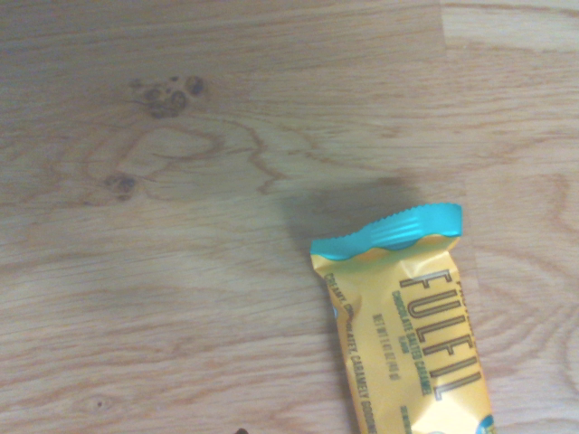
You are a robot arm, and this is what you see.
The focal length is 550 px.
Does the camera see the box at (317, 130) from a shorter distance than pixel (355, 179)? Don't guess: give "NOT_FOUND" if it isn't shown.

NOT_FOUND

Locate the packet and estimate the distance from the camera (inches). Don't guess: give "NOT_FOUND" if it isn't shown.

(411, 316), 7 inches

